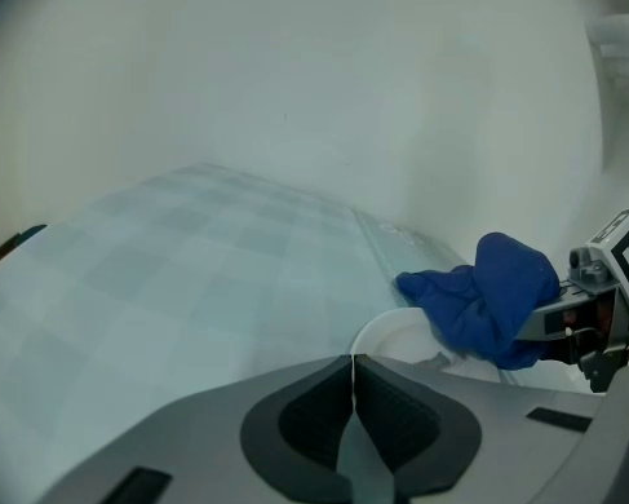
Q: What is the direct line distance between the point at (282, 150) and the point at (261, 304)?
A) 430 mm
B) 807 mm
A: A
Q: The point at (444, 242) and the point at (282, 150): which of them is farther from the lens?
A) the point at (282, 150)
B) the point at (444, 242)
A: B
Q: Which is more close to camera, the point at (474, 200) or the point at (248, 88)?
A) the point at (248, 88)
B) the point at (474, 200)
A: A
Q: How far is the point at (261, 304) from me, looking through this camera?
A) 310 mm
B) 587 mm
C) 164 mm
A: C
Q: How much more depth does the point at (335, 82) have than the point at (207, 356)?
A) 506 mm
B) 269 mm
C) 1792 mm
D) 952 mm
A: B
Q: Roughly how far is the point at (474, 200) from the point at (207, 356) in the actual scene?
A) 204 mm
B) 108 mm
C) 385 mm
D) 729 mm
A: D
Q: The point at (248, 88) and the point at (335, 82): distance?
A) 408 mm
B) 207 mm
C) 54 mm
D) 106 mm
A: B
